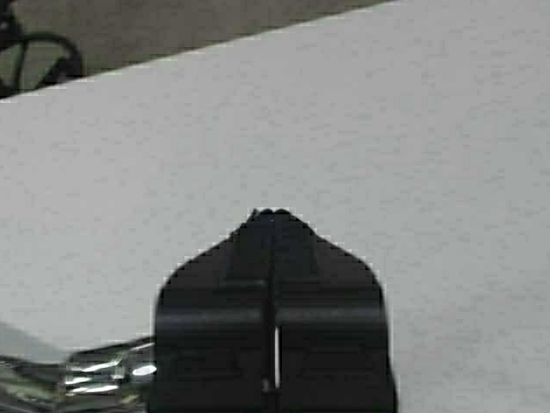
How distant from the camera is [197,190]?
57.4cm

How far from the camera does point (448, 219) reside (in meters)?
0.483

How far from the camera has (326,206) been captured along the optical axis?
521 millimetres

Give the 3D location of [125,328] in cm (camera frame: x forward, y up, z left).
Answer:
(50.6, -10.9, 13.3)

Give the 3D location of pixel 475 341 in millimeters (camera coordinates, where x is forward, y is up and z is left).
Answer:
(426, -104, -155)

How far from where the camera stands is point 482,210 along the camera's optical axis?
47.9cm

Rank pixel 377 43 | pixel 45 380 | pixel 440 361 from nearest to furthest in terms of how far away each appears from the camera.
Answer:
pixel 45 380
pixel 440 361
pixel 377 43

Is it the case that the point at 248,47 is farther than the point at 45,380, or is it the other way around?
the point at 248,47

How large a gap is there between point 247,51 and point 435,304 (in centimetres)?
37.0

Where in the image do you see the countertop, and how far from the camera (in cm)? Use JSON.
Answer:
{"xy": [389, 129], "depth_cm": 54.9}

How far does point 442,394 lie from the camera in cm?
41.3

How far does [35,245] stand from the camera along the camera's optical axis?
590 mm

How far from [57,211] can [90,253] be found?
77mm

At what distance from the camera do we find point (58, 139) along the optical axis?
66.5 centimetres

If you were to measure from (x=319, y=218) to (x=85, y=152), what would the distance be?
29.7cm

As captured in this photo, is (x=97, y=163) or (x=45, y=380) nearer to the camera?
(x=45, y=380)

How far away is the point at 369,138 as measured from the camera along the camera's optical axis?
0.550 meters

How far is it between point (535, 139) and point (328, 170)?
193mm
